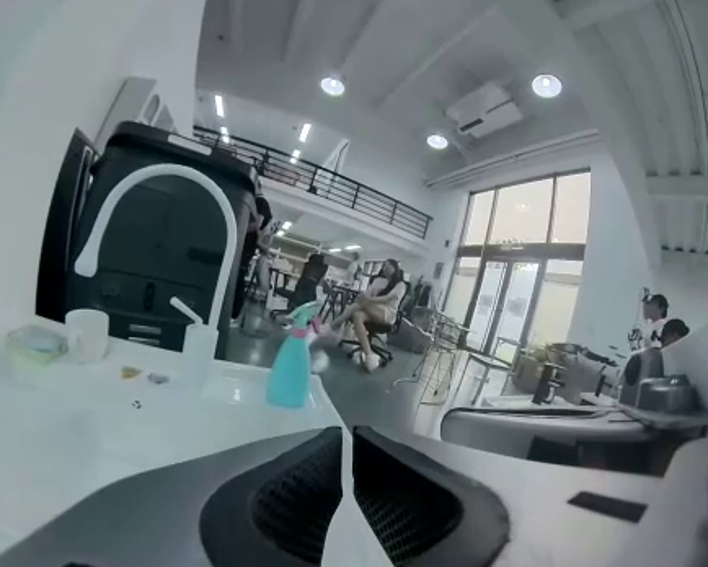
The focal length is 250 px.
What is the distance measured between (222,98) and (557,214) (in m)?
7.403

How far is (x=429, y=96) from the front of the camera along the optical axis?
4.467 m

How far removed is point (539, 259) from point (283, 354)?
5550 mm

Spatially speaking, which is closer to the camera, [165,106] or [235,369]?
[235,369]

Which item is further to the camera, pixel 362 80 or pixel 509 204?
pixel 509 204

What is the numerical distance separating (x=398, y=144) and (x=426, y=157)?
0.925 meters

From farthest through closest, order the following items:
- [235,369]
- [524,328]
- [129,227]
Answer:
1. [524,328]
2. [129,227]
3. [235,369]

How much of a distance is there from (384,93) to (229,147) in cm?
358.1

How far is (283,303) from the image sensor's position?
3.935m

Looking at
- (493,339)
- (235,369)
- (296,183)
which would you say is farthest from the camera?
(296,183)

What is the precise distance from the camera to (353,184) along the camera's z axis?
6099 mm

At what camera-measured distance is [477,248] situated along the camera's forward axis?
580.3cm

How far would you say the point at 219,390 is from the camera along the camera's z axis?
385 millimetres

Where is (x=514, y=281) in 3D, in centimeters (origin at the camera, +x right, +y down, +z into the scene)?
(342.7, -10.6, 477.5)

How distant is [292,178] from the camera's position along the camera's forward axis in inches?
220.01

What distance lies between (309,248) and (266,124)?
10.173ft

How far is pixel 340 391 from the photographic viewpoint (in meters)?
1.754

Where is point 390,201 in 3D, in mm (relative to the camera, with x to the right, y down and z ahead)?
(977, -2204, 6440)

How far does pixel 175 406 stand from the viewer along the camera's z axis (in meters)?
0.303

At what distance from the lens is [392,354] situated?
3.077 metres

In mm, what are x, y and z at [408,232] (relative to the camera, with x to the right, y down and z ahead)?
(1500, -1426, 6696)

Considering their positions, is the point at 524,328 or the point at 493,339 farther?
the point at 493,339

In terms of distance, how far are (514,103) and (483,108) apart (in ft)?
2.040
